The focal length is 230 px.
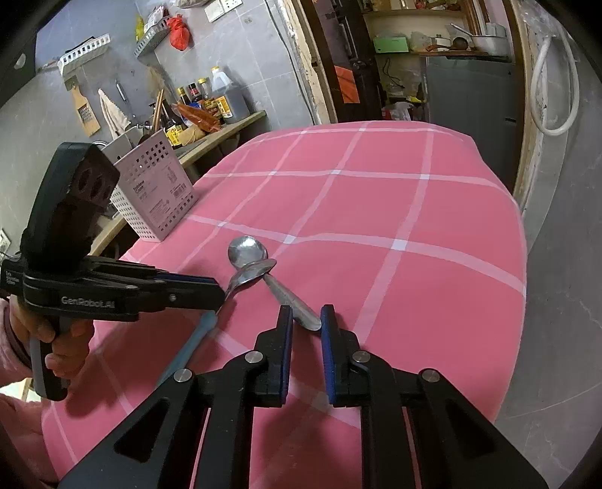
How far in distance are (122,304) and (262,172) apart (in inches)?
11.01

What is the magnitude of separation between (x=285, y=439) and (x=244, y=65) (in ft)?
3.175

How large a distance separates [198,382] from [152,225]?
0.926 ft

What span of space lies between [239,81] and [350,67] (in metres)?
0.804

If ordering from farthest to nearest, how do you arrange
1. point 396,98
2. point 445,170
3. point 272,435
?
1. point 396,98
2. point 445,170
3. point 272,435

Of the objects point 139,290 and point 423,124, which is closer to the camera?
point 139,290

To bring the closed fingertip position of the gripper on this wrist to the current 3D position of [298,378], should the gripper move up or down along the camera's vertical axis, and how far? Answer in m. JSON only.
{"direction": "down", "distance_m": 0.031}

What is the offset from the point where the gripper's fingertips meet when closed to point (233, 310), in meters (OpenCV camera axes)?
(-0.052, 0.006, 0.034)

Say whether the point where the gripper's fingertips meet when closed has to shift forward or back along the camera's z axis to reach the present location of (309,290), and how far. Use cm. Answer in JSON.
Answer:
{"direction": "forward", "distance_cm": 2.1}

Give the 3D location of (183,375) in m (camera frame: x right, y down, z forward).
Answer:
(-0.041, 0.042, 0.064)

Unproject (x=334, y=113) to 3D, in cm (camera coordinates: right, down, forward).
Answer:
(11.4, -49.4, 70.5)

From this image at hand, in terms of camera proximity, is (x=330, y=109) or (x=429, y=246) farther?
(x=330, y=109)

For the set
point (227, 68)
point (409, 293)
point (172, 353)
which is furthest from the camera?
point (227, 68)

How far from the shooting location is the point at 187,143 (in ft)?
2.469

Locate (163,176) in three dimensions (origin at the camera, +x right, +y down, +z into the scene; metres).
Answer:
(-0.201, -0.111, 0.279)

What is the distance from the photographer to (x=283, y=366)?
7.8cm

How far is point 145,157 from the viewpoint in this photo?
0.799 ft

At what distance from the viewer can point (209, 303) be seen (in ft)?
0.498

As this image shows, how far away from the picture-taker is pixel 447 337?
0.097 meters

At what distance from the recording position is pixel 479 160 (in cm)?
18.6

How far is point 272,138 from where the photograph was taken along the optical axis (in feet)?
1.286

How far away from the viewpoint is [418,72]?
1182 millimetres

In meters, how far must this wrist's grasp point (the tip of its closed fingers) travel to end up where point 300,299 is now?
0.019

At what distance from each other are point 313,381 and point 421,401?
64 mm

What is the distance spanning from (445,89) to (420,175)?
876mm

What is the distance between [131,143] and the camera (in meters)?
0.265

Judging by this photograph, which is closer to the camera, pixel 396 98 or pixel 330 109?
pixel 330 109
